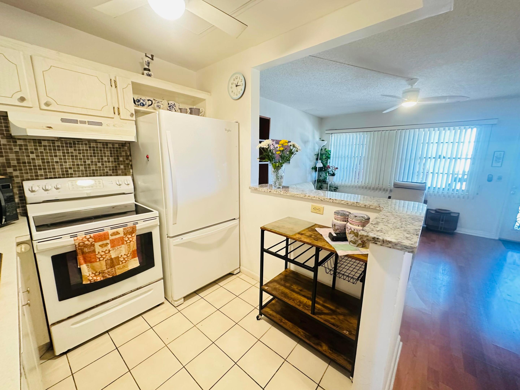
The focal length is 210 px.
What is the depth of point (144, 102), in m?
2.010
